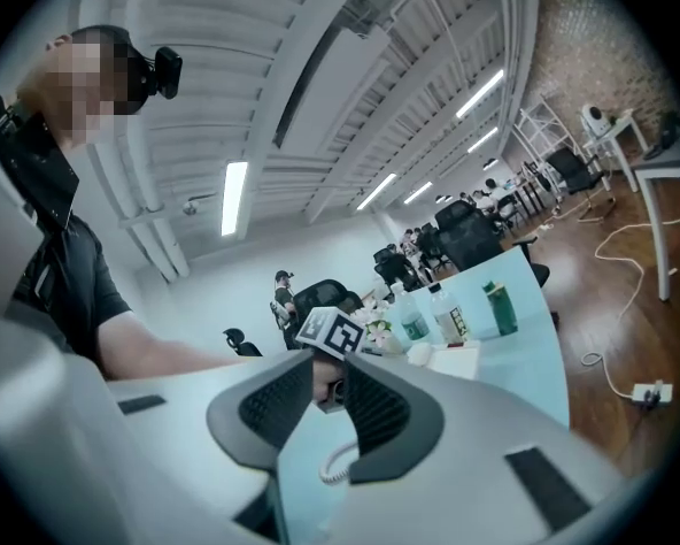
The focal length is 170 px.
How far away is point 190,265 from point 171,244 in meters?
0.988

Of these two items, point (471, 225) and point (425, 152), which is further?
point (425, 152)

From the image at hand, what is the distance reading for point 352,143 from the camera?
246.4cm

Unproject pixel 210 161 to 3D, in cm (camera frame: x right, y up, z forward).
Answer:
(-152.5, 130.8, 151.8)

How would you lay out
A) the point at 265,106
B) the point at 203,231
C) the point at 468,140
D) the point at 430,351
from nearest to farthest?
1. the point at 430,351
2. the point at 265,106
3. the point at 203,231
4. the point at 468,140

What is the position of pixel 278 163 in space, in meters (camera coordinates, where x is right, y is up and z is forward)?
(-0.887, 1.584, 2.171)

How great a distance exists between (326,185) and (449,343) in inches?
132.19

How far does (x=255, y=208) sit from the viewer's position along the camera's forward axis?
9.189 ft

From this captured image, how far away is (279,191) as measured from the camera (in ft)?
9.002

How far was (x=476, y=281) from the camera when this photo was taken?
68.3 cm

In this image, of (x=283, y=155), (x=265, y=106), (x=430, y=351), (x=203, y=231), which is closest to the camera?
(x=430, y=351)

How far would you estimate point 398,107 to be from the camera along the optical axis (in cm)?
180.8

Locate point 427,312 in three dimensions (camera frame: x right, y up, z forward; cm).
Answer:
(38.4, -17.5, 71.3)

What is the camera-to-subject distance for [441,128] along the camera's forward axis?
2.679 m

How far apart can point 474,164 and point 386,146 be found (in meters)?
2.899

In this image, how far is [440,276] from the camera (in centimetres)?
376.1

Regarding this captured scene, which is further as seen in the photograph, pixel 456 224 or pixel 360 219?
pixel 360 219

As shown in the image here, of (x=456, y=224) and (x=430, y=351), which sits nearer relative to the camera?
(x=430, y=351)

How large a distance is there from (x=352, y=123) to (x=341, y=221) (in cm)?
234.6

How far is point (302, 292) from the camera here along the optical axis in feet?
3.056

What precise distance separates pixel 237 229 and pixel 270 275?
99.9 centimetres

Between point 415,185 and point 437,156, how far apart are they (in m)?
1.037

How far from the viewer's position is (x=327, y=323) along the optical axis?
0.794 ft
